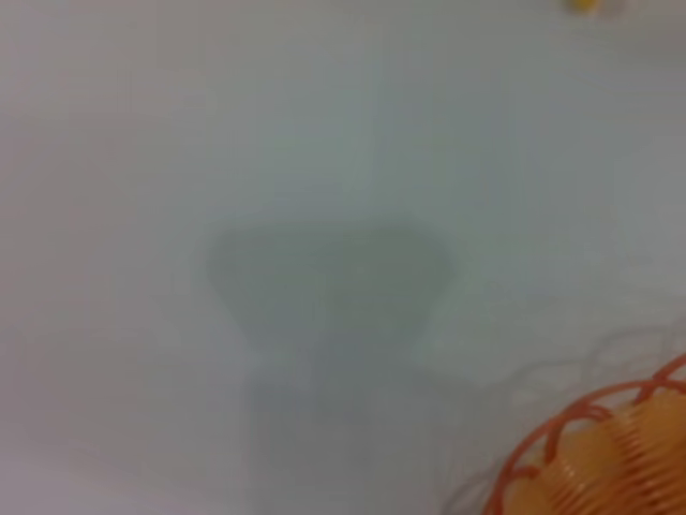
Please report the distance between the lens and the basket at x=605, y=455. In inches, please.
roughly 9.3 inches
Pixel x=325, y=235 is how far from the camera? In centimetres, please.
roughly 30.1 centimetres
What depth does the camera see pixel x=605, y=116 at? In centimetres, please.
roughly 31.2 centimetres
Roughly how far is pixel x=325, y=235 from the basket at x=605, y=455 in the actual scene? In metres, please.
roughly 0.145 metres
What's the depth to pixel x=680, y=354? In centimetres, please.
roughly 25.9 centimetres
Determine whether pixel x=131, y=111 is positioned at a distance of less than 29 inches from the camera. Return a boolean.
true
